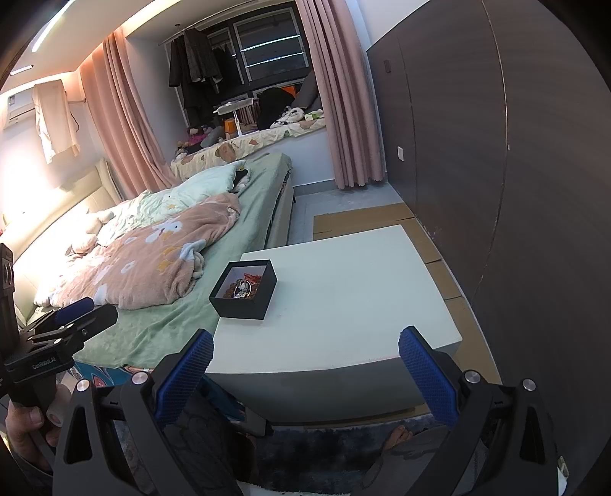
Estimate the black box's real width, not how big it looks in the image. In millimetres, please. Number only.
128
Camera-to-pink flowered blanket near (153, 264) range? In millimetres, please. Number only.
580
